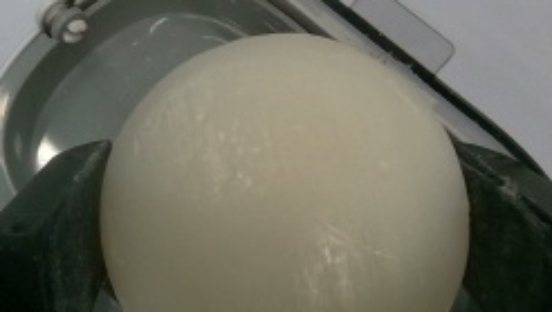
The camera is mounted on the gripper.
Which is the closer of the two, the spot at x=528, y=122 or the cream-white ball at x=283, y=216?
the cream-white ball at x=283, y=216

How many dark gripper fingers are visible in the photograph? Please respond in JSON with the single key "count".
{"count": 2}

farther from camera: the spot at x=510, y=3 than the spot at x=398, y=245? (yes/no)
yes

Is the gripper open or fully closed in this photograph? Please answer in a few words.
Open, with its fingers apart

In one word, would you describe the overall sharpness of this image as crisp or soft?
Soft

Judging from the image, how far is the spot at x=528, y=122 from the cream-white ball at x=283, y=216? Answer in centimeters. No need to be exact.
roughly 11 cm

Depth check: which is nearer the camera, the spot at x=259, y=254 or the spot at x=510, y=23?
the spot at x=259, y=254

